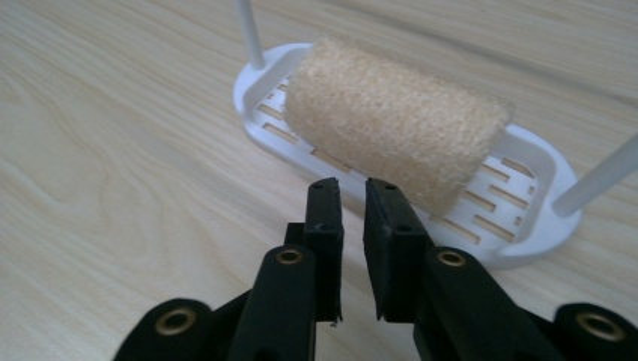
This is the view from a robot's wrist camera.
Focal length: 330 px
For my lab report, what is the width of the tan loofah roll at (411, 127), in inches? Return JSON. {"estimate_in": 1.7}
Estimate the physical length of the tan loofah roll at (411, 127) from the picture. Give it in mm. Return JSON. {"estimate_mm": 76}
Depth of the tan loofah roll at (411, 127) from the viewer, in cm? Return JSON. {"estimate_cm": 11.2}
